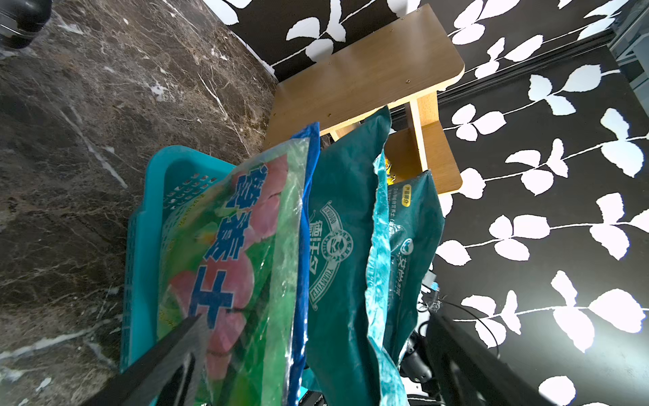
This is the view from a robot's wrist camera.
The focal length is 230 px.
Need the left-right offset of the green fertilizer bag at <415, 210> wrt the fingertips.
10.5 cm to the right

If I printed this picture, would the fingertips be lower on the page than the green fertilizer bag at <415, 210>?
yes

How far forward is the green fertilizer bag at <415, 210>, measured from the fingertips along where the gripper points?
15.1 cm

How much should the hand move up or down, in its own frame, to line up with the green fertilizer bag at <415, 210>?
3.5 cm down

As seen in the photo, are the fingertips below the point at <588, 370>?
no

